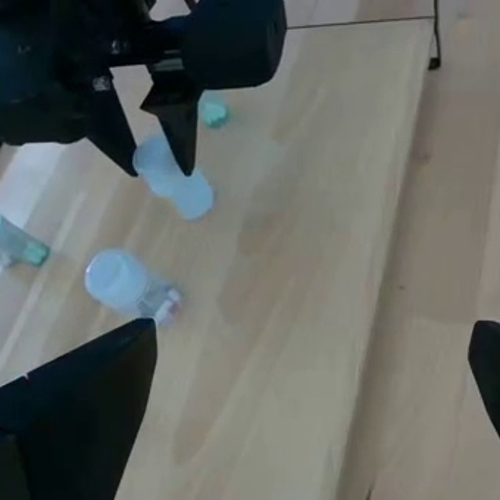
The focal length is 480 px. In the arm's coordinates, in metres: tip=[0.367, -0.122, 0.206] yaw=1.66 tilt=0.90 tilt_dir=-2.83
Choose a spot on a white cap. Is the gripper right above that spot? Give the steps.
White cap: pixel (115, 274)
Spot straight below the gripper: (381, 465)
Gap right in the image ≈ -0.134 m
Gap up in the image ≈ 0.097 m
Image right, in the arm's axes = (cos(yaw), sin(yaw)) = (cos(1.66), sin(1.66)) = (-0.089, 0.996)
Image up, in the arm's axes = (-sin(yaw), cos(yaw)) = (-0.996, -0.089)
Move = gap right × image right + gap up × image up = -0.134 × (-0.089, 0.996) + 0.097 × (-0.996, -0.089) = (-0.085, -0.142) m
New position = tip + move = (0.367, -0.122) + (-0.085, -0.142) = (0.282, -0.264) m
Length of the move = √((-0.085)² + (-0.142)²) = 0.165 m
Lined up (within 0.02 m)? 0.165 ≥ 0.02, so no
